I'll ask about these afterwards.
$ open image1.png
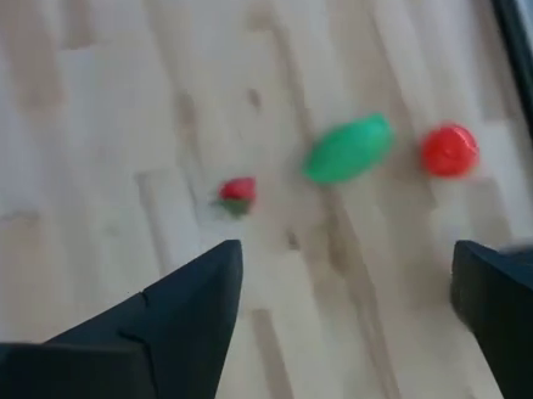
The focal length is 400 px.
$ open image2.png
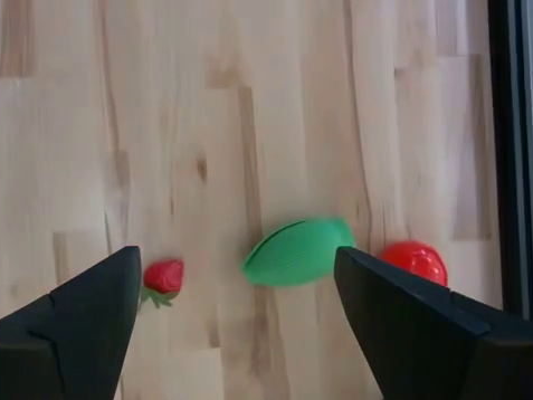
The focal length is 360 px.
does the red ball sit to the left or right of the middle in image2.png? right
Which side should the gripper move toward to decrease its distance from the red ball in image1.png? right
